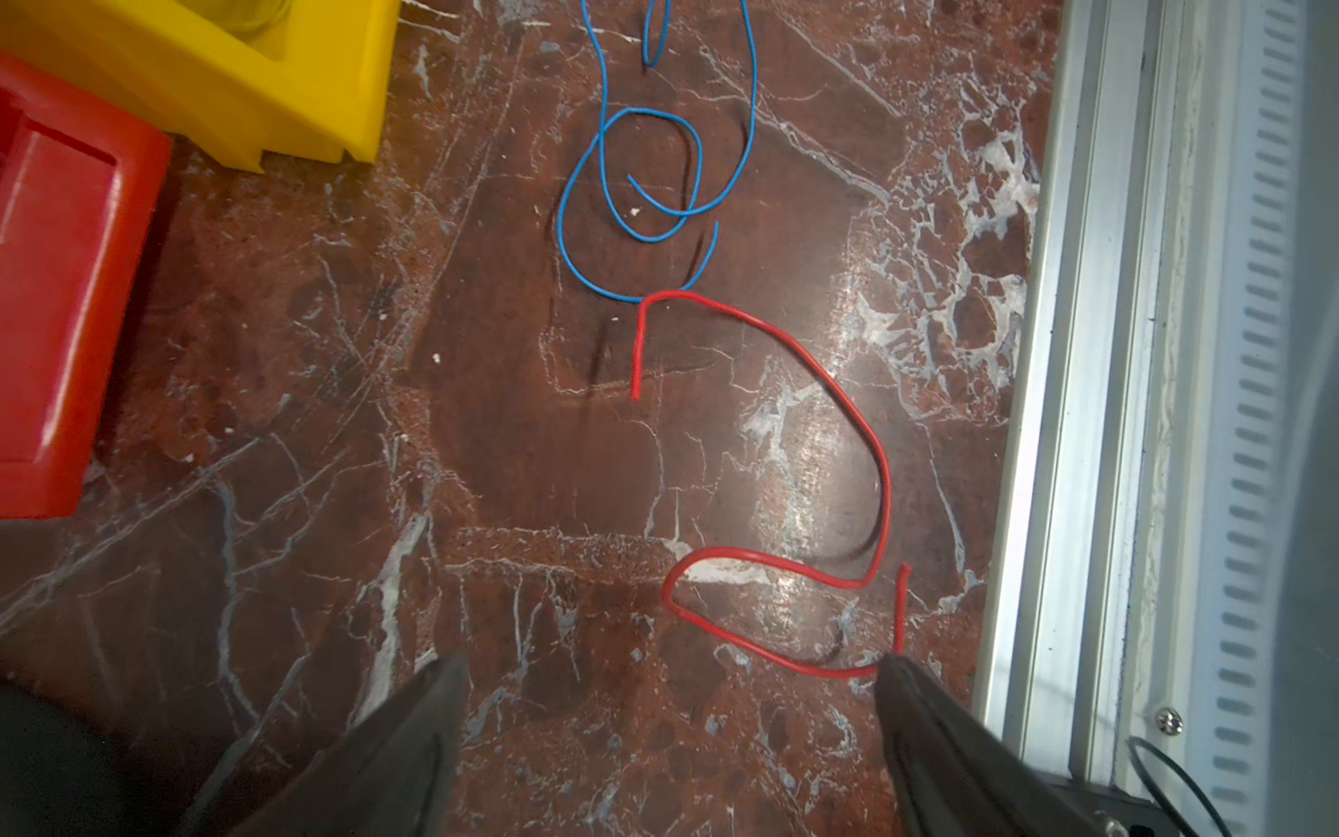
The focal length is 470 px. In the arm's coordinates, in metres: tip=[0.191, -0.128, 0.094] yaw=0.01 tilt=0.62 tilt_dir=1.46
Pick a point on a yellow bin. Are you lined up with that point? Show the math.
Yellow bin: pixel (253, 77)
Spot straight below the gripper: (649, 589)
Offset right in the picture: about -0.118 m
Offset up in the picture: about 0.146 m
Picture right, in the arm's axes = (cos(yaw), sin(yaw)) = (cos(0.01), sin(0.01)) = (1.000, 0.010)
Picture up, in the arm's axes = (-sin(yaw), cos(yaw)) = (-0.010, 1.000)
Move = offset right * picture right + offset up * picture up = -0.118 * (1.000, 0.010) + 0.146 * (-0.010, 1.000) = (-0.119, 0.145) m
Goal = tip + move = (0.191, -0.128) + (-0.119, 0.145) = (0.072, 0.017) m
Distance to move = sqrt((-0.119)^2 + 0.145^2) = 0.188 m
Lined up (within 0.02 m)? 0.188 >= 0.02, so no
